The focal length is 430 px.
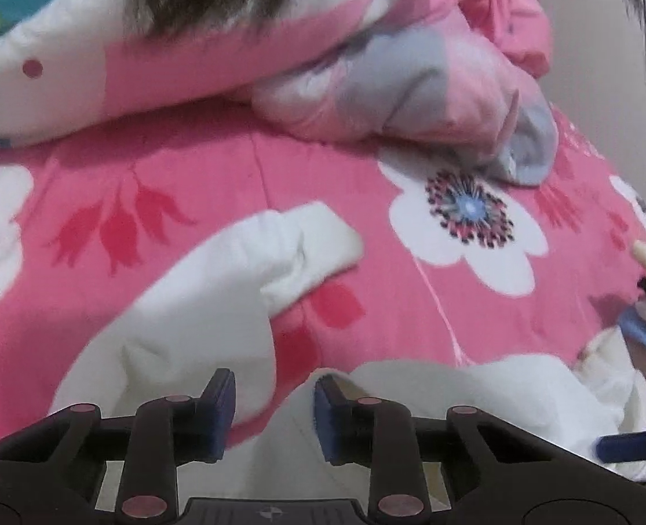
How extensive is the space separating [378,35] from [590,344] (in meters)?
0.403

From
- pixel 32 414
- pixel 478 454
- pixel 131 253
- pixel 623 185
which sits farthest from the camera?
pixel 623 185

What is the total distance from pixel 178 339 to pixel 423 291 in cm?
22.6

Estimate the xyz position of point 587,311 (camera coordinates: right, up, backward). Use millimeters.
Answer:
(315, -52, -438)

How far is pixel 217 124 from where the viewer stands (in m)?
0.465

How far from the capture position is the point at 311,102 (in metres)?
0.451

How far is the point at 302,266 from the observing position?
350 mm

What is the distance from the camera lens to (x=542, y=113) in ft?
1.910

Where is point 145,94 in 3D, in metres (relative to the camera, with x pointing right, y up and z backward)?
(-0.168, 0.166, -0.370)

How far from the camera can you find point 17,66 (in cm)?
27.8

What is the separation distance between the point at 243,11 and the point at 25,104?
221mm

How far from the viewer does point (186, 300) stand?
28.1 centimetres

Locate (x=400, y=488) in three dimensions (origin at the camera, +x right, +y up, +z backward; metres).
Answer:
(0.014, -0.038, -0.065)

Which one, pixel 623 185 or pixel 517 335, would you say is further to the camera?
pixel 623 185

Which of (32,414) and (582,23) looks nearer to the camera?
(32,414)

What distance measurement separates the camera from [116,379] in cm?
22.7

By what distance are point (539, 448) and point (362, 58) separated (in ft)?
1.471

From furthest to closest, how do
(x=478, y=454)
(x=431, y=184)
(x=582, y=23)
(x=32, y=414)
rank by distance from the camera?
(x=582, y=23)
(x=431, y=184)
(x=32, y=414)
(x=478, y=454)

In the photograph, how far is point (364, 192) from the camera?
0.453 meters

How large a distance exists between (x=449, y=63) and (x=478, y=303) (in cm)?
25.4

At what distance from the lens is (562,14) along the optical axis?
1.357m

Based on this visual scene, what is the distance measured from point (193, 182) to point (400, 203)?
217 millimetres

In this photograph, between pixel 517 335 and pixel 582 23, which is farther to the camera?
pixel 582 23
